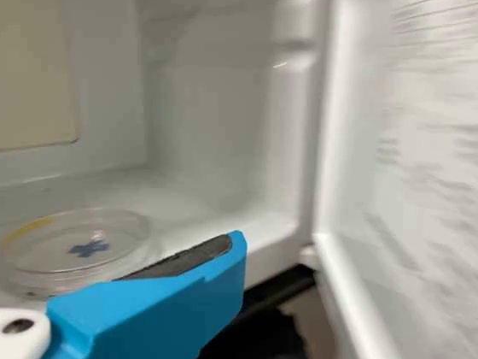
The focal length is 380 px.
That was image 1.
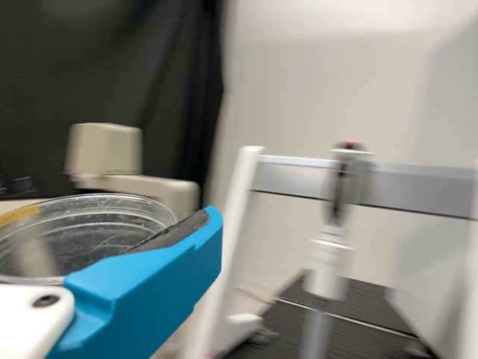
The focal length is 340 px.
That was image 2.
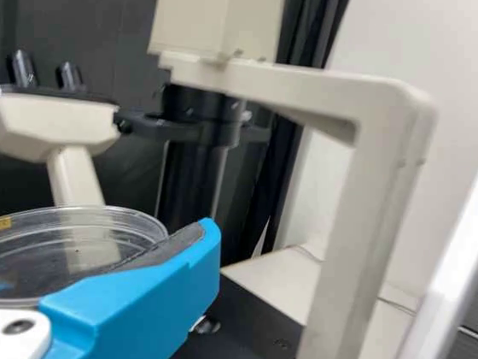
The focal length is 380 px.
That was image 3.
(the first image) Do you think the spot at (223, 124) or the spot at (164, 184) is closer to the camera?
the spot at (223, 124)
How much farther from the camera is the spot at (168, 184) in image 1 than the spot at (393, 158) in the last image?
25.7 centimetres
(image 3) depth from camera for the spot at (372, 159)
18.8 centimetres
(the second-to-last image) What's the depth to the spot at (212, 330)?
40.8 centimetres
